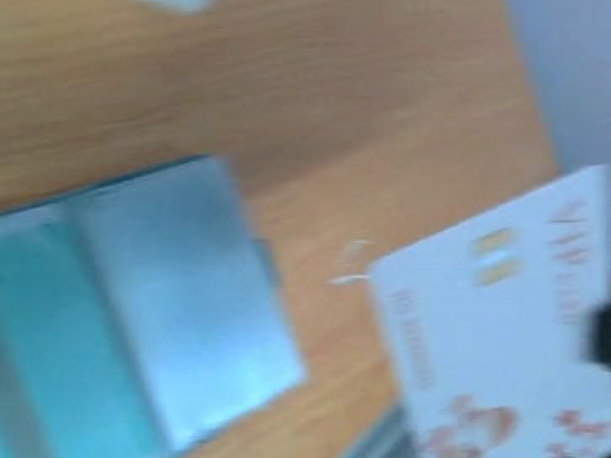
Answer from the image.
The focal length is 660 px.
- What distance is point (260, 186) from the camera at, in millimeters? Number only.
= 309
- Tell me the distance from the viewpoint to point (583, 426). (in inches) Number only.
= 6.3
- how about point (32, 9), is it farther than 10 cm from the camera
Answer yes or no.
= Yes
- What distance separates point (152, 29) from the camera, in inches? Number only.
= 11.0
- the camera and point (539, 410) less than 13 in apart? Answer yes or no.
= Yes
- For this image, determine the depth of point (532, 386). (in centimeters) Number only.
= 14.9
